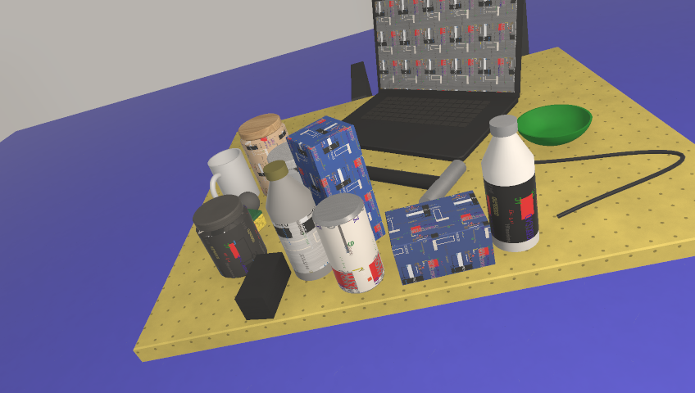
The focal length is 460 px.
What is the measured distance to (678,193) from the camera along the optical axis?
0.598m

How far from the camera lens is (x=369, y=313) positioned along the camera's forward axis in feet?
1.966

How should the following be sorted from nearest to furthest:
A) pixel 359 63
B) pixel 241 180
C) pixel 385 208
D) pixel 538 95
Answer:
1. pixel 385 208
2. pixel 241 180
3. pixel 538 95
4. pixel 359 63

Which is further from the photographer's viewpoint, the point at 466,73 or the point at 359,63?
the point at 359,63

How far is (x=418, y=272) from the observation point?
58.6 cm

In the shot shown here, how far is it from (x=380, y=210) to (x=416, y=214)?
0.152m

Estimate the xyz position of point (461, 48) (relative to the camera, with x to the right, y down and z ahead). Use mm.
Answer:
(238, -310, 969)

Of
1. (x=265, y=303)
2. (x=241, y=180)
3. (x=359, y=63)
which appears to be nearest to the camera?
(x=265, y=303)

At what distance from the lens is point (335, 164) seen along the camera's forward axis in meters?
0.603

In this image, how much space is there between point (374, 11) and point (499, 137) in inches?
26.74

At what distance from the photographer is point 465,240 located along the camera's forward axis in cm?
56.1

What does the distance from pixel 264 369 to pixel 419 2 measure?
1232mm

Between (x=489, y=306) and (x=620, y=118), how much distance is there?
0.892 meters

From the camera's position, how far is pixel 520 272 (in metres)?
0.563

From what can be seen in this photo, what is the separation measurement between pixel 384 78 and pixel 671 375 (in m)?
1.055

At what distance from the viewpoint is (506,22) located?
0.890 m

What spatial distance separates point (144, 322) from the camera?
1945mm

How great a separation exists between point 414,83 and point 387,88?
81mm

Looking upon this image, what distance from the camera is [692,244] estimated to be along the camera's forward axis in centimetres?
53.7

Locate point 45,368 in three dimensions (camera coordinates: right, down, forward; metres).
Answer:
(-1.227, 0.698, 1.877)

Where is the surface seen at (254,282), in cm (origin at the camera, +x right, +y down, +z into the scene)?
(-12.5, 11.6, 62.0)

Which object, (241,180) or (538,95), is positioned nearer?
(241,180)

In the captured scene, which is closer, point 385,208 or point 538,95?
point 385,208
